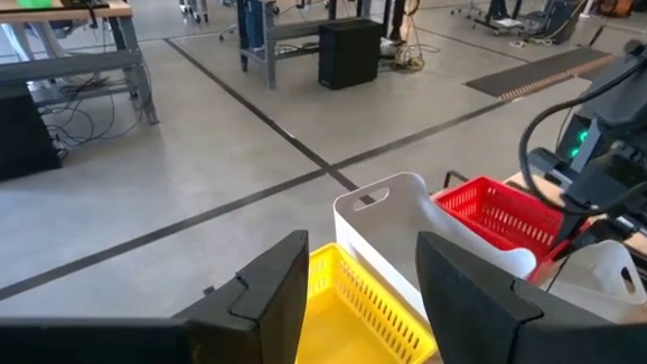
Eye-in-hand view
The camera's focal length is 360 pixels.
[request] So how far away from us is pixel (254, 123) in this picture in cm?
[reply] 294
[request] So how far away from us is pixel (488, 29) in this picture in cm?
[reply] 591
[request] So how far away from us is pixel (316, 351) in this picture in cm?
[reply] 36
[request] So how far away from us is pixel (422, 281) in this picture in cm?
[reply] 10
